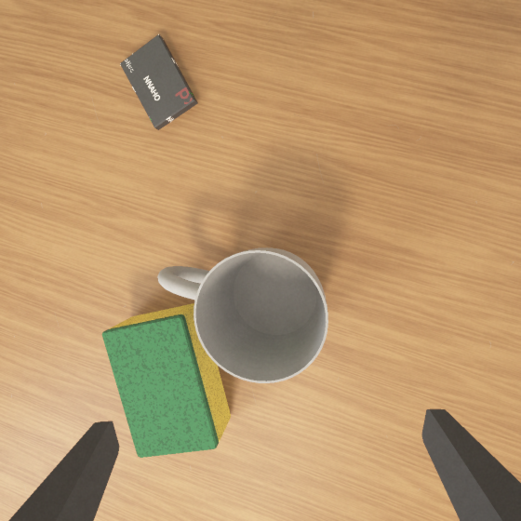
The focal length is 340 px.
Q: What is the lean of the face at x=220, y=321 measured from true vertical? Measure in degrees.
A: 6°.
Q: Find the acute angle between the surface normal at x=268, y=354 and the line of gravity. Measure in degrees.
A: 84°.
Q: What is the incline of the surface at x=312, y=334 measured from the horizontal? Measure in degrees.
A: 84°.
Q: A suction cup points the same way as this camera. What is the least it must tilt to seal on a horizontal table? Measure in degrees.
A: 13°.
